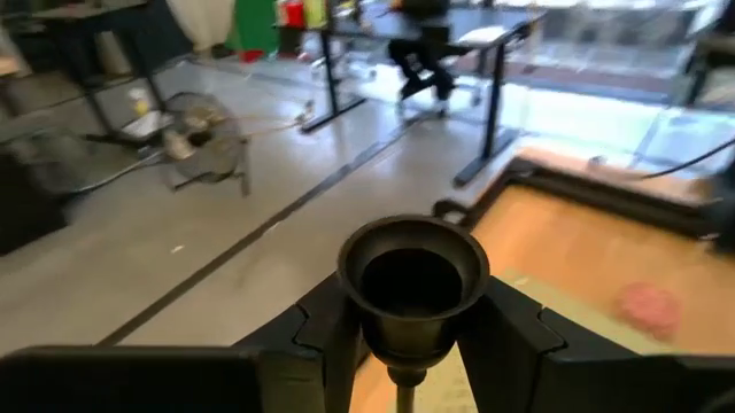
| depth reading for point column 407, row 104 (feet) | 10.6 |
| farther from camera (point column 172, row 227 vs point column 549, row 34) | point column 549, row 34 |
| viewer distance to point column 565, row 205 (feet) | 2.2 |
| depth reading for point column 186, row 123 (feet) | 7.3 |
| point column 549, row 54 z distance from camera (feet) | 10.5 |
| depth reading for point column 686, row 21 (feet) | 8.7 |
